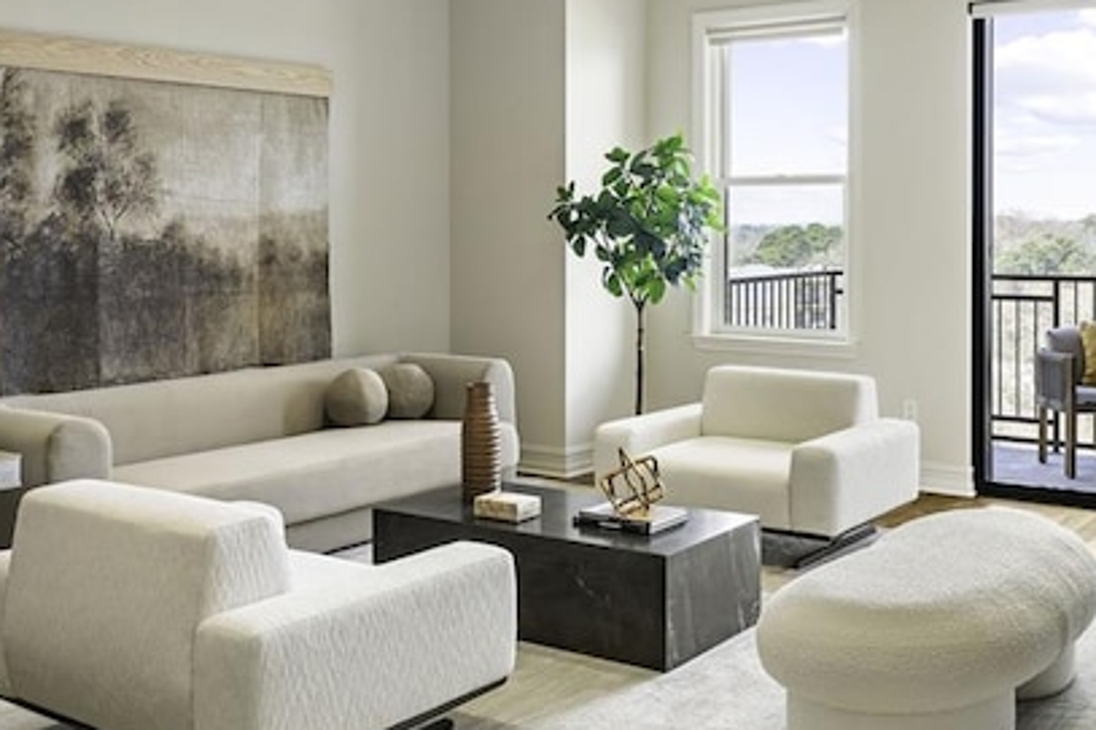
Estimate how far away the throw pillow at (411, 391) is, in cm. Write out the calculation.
Edges: (407, 362), (407, 420)
True size ≈ 26.4 cm
Size in pixels = 420 − 362 = 58 px
Focal length ≈ 1330 px
Distance = focal length × true size ÷ size in pixels = 1330 × 26.4 ÷ 58 = 605.4 cm
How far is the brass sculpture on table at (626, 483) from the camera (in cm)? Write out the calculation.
Edges: (625, 449), (625, 518)
True size ≈ 22.2 cm
Size in pixels = 518 − 449 = 69 px
Distance = focal length × true size ÷ size in pixels = 1330 × 22.2 ÷ 69 = 427.9 cm
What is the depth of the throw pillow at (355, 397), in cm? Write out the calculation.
Edges: (323, 397), (388, 397)
True size ≈ 29.1 cm
Size in pixels = 388 − 323 = 65 px
Distance = focal length × true size ÷ size in pixels = 1330 × 29.1 ÷ 65 = 595.4 cm
